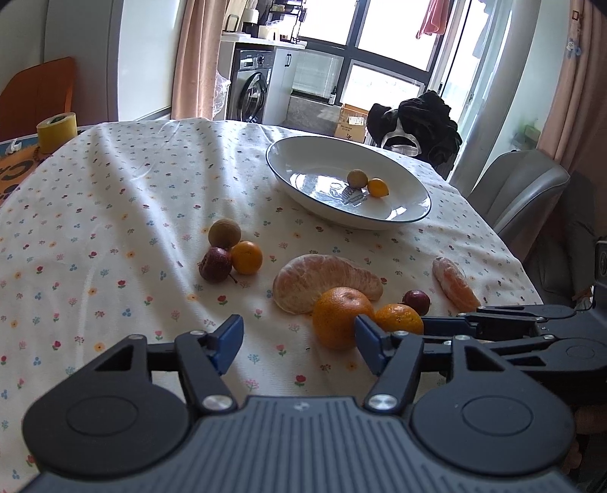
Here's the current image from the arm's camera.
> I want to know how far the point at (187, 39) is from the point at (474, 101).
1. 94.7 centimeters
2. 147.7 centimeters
2
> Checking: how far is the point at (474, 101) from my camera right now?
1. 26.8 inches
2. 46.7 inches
2
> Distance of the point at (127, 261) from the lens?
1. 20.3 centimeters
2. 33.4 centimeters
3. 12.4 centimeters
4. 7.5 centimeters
1
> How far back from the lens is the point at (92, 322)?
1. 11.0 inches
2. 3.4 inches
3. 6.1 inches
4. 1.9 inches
3
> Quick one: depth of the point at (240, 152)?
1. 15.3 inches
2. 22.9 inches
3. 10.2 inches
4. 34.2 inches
1
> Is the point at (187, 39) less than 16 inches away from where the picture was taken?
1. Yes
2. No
2
